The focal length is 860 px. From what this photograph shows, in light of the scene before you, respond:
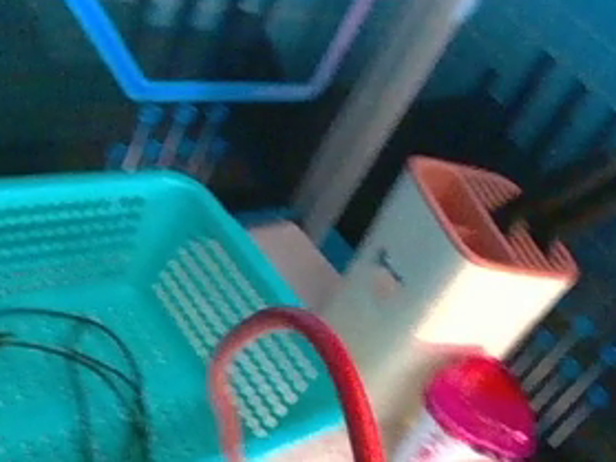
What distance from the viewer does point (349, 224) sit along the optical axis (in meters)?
0.97

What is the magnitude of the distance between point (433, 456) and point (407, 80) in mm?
382

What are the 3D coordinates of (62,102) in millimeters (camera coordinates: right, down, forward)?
(-184, -97, 665)

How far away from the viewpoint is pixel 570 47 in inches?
29.93

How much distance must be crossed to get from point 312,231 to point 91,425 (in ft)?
1.33

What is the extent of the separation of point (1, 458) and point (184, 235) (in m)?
0.23

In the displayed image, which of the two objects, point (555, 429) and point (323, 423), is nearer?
point (323, 423)

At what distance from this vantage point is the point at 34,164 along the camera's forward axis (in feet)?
2.27

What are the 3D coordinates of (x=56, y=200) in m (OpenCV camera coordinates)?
(-0.183, -0.022, 0.642)

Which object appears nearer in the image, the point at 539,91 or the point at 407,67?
the point at 539,91

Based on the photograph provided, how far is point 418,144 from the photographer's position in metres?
0.89

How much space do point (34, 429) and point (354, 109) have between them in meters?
0.47

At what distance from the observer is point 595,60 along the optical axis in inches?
29.41

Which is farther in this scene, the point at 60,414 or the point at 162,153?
the point at 162,153

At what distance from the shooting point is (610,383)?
2.544 feet

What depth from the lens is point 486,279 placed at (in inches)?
25.48

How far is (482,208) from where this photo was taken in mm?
704

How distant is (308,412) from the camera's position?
631 millimetres

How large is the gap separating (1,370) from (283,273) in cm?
31.8

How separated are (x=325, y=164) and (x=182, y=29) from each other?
291mm

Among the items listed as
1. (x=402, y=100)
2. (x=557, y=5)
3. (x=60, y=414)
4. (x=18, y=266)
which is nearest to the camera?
(x=60, y=414)

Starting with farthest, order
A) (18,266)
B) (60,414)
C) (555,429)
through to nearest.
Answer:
1. (555,429)
2. (18,266)
3. (60,414)

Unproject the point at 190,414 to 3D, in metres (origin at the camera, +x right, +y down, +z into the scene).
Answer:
(-0.089, 0.141, 0.666)
